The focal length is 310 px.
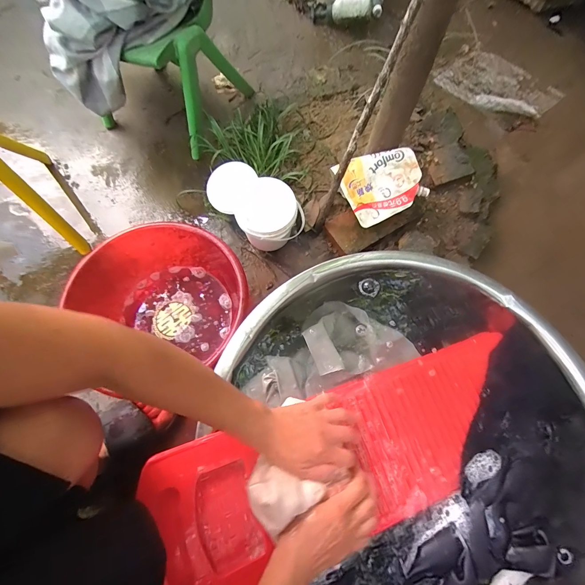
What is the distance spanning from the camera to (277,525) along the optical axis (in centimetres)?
36.7

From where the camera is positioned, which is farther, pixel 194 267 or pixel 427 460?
pixel 194 267

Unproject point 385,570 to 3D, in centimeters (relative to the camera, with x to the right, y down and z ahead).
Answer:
(12.9, 38.8, 43.0)

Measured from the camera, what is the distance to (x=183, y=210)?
0.80m

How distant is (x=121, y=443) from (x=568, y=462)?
2.433 feet

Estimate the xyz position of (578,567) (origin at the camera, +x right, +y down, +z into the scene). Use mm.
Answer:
(442, 425, 476)

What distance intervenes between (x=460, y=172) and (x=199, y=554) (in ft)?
3.08

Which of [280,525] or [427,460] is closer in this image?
[280,525]

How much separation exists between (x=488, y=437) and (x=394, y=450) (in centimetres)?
16.0

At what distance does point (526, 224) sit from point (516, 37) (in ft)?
2.61

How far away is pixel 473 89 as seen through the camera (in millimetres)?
979

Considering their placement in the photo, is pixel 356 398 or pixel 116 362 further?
pixel 356 398

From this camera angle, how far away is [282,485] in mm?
371

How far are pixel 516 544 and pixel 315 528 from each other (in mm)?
311

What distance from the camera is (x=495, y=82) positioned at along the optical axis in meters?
0.99

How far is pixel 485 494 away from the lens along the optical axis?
1.503ft

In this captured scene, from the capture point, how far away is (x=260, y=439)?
389 millimetres

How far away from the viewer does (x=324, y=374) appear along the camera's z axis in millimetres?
527

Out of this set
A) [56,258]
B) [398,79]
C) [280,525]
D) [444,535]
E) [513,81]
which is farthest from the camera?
[513,81]

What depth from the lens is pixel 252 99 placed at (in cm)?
98.6

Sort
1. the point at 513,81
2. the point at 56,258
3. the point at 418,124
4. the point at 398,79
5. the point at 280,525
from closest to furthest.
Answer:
the point at 280,525 → the point at 398,79 → the point at 56,258 → the point at 418,124 → the point at 513,81

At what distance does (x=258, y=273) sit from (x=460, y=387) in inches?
19.10

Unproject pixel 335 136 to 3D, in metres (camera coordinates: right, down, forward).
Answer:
(0.122, -0.443, 0.874)
